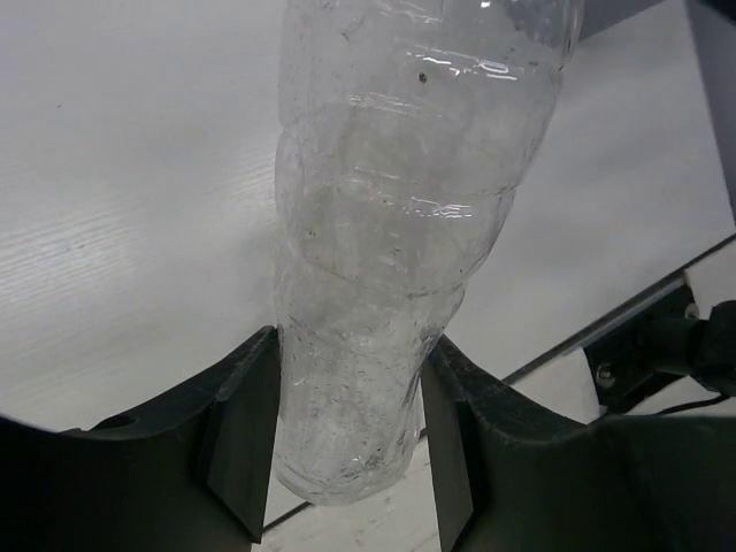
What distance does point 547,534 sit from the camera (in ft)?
0.17

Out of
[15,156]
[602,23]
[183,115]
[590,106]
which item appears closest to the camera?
[15,156]

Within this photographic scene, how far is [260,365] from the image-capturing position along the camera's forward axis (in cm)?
11.2

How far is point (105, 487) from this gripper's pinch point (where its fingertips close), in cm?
10.2

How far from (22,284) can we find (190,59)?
18.7 centimetres

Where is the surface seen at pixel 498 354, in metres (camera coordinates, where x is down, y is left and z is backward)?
(0.070, -0.124, -0.438)

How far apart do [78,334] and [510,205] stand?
14.59 inches

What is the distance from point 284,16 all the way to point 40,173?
0.21 metres

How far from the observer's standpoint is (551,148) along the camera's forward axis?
469 mm

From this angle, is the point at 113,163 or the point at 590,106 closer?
the point at 113,163

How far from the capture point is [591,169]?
1.625ft

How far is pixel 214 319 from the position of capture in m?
0.32

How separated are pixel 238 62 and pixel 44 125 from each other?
0.445 ft

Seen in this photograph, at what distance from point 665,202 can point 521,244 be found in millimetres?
244

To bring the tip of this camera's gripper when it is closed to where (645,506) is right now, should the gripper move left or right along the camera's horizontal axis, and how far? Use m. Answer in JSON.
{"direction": "right", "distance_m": 0.026}

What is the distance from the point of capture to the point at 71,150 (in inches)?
11.26

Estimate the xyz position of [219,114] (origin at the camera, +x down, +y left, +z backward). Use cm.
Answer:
(-12.2, 11.1, -32.6)

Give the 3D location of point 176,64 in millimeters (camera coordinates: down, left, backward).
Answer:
(-153, 137, -313)

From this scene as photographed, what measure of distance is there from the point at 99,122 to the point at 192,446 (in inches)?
11.83

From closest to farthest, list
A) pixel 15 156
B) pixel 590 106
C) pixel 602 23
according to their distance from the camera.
pixel 15 156
pixel 602 23
pixel 590 106

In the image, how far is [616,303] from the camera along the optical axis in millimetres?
512

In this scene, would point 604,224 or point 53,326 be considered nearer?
point 53,326

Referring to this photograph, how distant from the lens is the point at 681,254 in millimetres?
566

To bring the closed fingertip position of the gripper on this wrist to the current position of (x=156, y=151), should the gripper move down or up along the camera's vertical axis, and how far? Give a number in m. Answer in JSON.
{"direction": "up", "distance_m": 0.107}

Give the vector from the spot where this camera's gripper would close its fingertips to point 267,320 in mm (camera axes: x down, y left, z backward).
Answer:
(12, 73, -191)

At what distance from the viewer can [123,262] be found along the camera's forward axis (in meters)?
0.30
